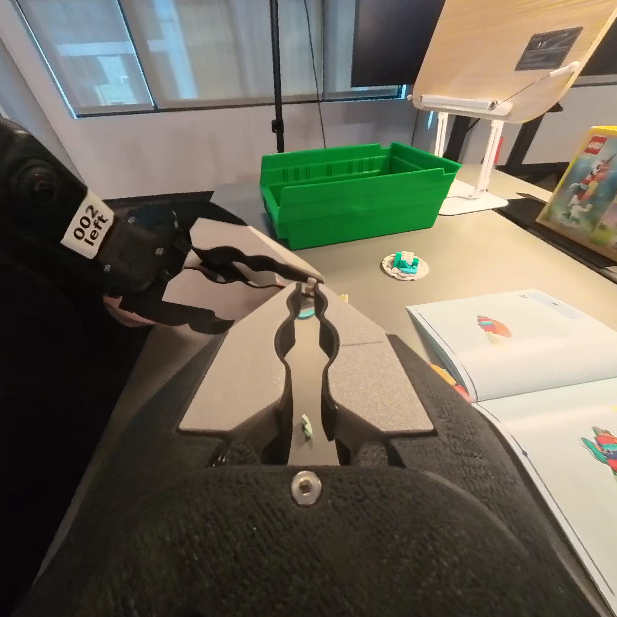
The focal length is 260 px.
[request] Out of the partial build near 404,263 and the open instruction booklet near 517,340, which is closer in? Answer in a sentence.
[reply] Of the partial build near 404,263 and the open instruction booklet near 517,340, the one in front from the camera's view is the open instruction booklet.
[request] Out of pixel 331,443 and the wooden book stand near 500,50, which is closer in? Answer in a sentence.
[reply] Of pixel 331,443 and the wooden book stand near 500,50, the one in front from the camera's view is pixel 331,443.
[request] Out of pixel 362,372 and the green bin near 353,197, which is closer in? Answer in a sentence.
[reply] Of pixel 362,372 and the green bin near 353,197, the one in front from the camera's view is pixel 362,372.
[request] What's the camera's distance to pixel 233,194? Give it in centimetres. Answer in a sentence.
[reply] The range from the camera to pixel 233,194 is 63.8 centimetres.
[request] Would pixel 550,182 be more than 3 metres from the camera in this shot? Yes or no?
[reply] No.
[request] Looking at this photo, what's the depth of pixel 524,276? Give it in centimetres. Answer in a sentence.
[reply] The camera is separated from pixel 524,276 by 35.0 centimetres.
